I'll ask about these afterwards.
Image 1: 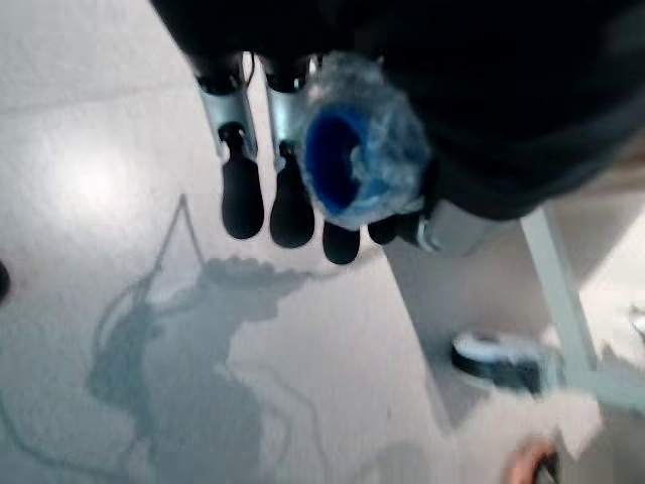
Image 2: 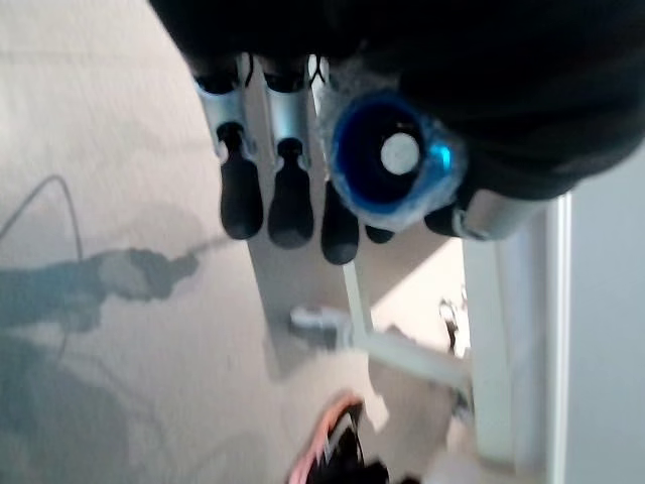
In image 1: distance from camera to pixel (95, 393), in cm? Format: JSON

{"result_cm": 32.2}

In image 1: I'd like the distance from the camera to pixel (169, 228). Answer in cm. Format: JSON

{"result_cm": 35.8}

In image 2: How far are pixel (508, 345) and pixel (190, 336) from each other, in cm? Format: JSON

{"result_cm": 46.9}

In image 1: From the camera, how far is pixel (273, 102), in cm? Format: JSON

{"result_cm": 11.7}

